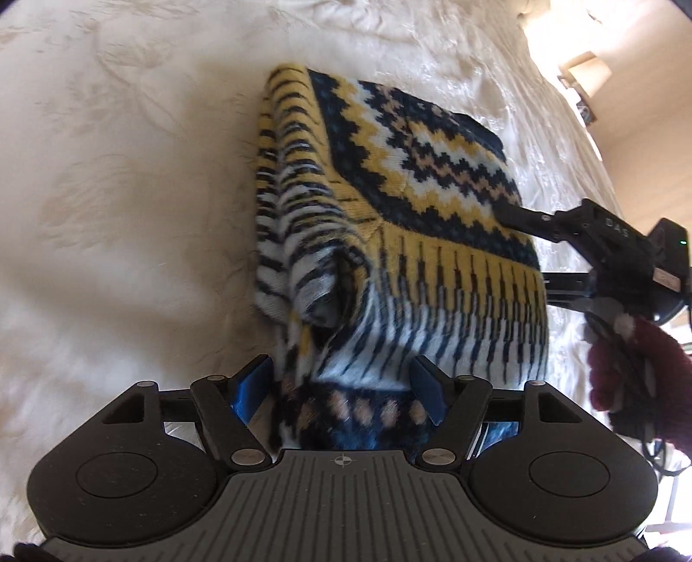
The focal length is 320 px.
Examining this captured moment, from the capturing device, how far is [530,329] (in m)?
0.184

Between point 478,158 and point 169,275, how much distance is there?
0.742ft

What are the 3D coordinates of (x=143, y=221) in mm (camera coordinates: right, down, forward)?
(-93, -32, 129)

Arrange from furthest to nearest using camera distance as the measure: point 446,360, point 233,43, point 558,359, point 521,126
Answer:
point 521,126
point 558,359
point 233,43
point 446,360

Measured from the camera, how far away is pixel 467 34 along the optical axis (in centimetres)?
53.6

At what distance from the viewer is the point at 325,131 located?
0.529ft

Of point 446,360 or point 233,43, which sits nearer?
point 446,360

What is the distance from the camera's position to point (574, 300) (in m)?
0.222

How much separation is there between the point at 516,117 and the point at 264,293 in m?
0.553

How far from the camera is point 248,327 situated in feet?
0.481

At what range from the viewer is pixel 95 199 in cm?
11.5

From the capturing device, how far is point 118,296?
0.117 metres

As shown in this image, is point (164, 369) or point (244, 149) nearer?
point (164, 369)

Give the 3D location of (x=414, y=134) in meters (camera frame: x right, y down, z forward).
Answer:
(0.049, -0.106, 0.199)

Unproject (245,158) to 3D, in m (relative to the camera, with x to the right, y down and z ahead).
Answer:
(-0.054, -0.073, 0.164)

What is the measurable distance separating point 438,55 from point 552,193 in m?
0.279

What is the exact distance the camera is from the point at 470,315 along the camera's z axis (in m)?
0.163

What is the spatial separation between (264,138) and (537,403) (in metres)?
0.181

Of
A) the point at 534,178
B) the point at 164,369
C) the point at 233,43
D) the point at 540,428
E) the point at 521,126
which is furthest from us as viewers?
the point at 521,126

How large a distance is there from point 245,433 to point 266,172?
134 mm

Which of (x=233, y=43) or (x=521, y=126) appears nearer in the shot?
(x=233, y=43)

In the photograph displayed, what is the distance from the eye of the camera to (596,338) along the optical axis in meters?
0.197

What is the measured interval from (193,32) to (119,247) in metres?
0.176
